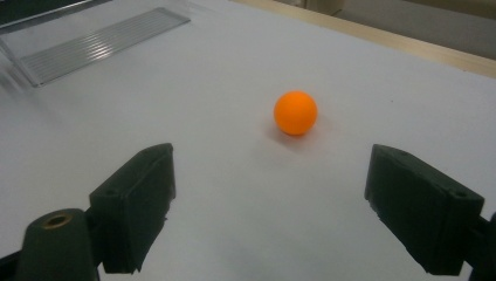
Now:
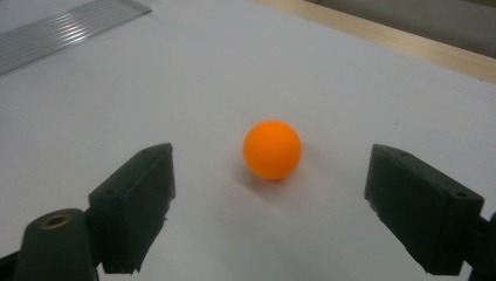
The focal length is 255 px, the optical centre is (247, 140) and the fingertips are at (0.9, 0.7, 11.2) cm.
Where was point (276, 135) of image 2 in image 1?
[299, 100]
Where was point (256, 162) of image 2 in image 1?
[283, 120]
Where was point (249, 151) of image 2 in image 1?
[278, 112]
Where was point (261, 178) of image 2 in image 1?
[286, 133]
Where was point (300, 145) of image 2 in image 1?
[316, 110]
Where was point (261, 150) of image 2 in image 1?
[287, 111]
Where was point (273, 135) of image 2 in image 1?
[297, 100]
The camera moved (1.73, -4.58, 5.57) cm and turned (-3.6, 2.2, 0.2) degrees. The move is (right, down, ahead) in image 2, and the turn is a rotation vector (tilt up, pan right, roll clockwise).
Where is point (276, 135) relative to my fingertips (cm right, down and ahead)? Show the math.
Match in image 1: (299, 100)
Lens distortion: small
Corrected for the turn = (299, 100) rotated by (3.6, -2.2, -0.2) degrees = (289, 84)
Disparity in y = 84 − 135 = -51 px
Pixels from centre = 84 − 140 = -56 px
Depth = (focal length × move down − pixels from centre × move ahead) ÷ disparity = (255 × (-4.58) − (-56) × 5.57) ÷ (-51) = (-1167.9 − (-311.92)) ÷ (-51) = -855.98 ÷ (-51) = 16.8 cm
Right of the camera = (x − centre x) × depth ÷ focal length = (276 − 247) × 16.8 ÷ 255 = 1.9 cm
Down from the camera = (y − centre y) × depth ÷ focal length = (135 − 140) × 16.8 ÷ 255 = -0.3 cm
Offset = (right, down, depth) − fingertips = (1.9, -0.3, 16.8) − (0.9, 0.7, 11.2) = (1.0, -1.0, 5.6) cm
Is that point where the fingertips would close? no
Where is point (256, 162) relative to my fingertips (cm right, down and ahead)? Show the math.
Match in image 1: (283, 120)
Lens distortion: small
Corrected for the turn = (283, 120) rotated by (3.6, -2.2, -0.2) degrees = (273, 104)
Disparity in y = 104 − 162 = -58 px
Pixels from centre = 104 − 140 = -36 px
Depth = (focal length × move down − pixels from centre × move ahead) ÷ disparity = (255 × (-4.58) − (-36) × 5.57) ÷ (-58) = (-1167.9 − (-200.52)) ÷ (-58) = -967.38 ÷ (-58) = 16.7 cm
Right of the camera = (x − centre x) × depth ÷ focal length = (256 − 247) × 16.7 ÷ 255 = 0.6 cm
Down from the camera = (y − centre y) × depth ÷ focal length = (162 − 140) × 16.7 ÷ 255 = 1.4 cm
Offset = (right, down, depth) − fingertips = (0.6, 1.4, 16.7) − (0.9, 0.7, 11.2) = (-0.3, 0.7, 5.5) cm
Is that point where the fingertips would close? no
